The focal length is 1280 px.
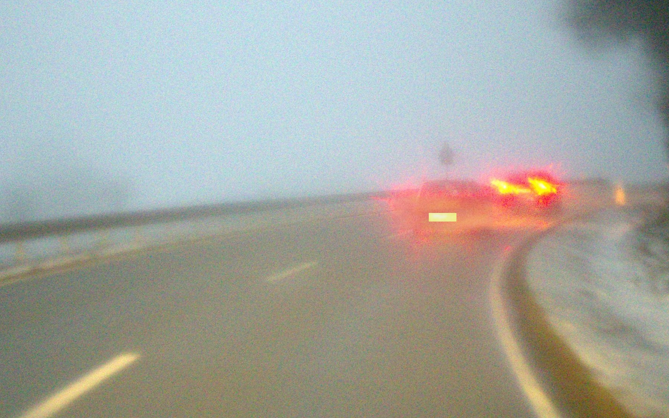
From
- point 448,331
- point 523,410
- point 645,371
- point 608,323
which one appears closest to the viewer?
point 523,410

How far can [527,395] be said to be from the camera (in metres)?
9.36

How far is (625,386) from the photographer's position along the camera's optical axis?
9.26 meters

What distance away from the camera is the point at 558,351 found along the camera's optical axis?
11.6 m

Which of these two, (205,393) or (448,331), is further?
(448,331)

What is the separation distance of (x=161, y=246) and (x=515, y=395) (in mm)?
16697

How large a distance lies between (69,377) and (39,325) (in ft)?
11.1

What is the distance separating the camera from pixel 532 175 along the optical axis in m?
42.2

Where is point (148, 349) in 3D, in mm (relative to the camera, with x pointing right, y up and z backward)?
(-1630, -1224, -11208)

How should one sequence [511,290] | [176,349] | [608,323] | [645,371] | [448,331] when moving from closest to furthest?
[645,371], [176,349], [448,331], [608,323], [511,290]

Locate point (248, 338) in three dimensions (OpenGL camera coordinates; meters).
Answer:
(-0.81, -1.23, -12.19)

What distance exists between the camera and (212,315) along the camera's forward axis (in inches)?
544

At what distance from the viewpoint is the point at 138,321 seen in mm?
13503

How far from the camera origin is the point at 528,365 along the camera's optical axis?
10.8 metres

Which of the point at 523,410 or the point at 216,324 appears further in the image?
the point at 216,324

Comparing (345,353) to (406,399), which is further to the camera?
(345,353)

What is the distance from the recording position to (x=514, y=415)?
8.50 meters

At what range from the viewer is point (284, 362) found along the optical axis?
10648 millimetres

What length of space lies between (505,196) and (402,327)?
29.5 metres

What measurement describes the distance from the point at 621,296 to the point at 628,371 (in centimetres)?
870

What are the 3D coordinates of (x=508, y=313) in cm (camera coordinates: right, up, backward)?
(201, -119, -1476)

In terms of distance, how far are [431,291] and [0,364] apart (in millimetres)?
8138

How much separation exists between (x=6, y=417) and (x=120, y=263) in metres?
13.9
